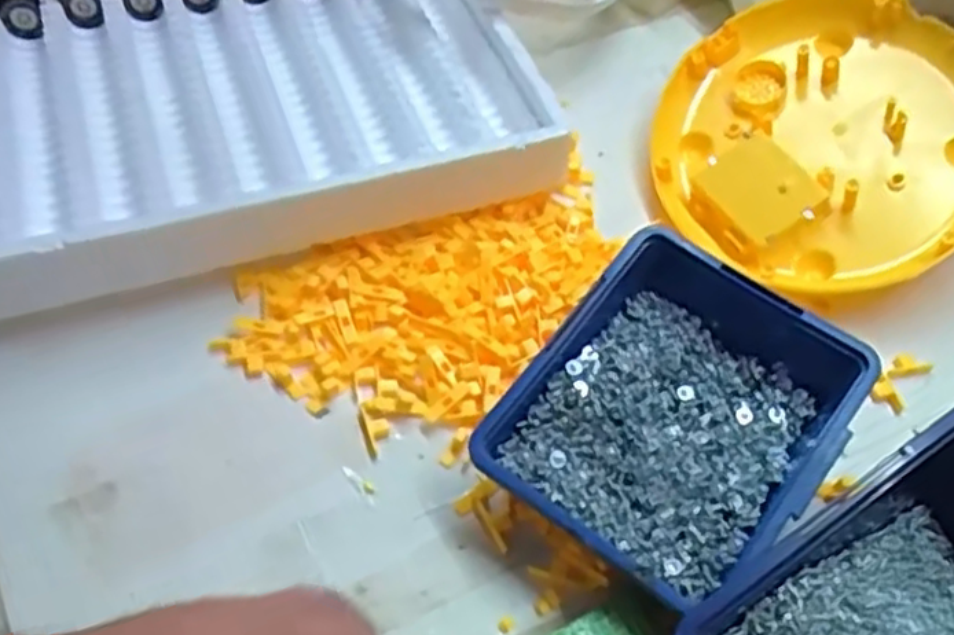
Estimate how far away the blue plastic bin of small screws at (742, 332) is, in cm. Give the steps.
Endpoints: (768, 290), (584, 547)
Real size: about 13.6 cm
Size in pixels = sqrt((768 - 584)^2 + (547 - 290)^2) = 316 px
Focal length: about 880 px
Distance from the camera = focal length * real size / size in pixels = 880 * 13.6 / 316 = 37.9 cm
